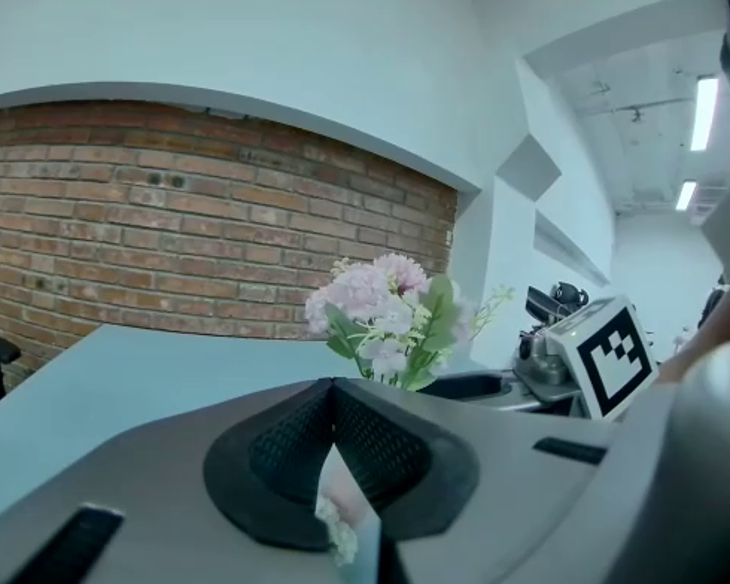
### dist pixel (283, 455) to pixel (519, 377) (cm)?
19.4 cm.

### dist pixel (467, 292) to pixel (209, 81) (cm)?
111.5 cm.

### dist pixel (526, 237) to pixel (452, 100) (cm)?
69.7 cm.

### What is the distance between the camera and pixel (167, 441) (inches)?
1.8 in.

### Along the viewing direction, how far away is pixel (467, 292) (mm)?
917 mm.

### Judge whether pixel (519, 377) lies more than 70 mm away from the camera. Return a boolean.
True

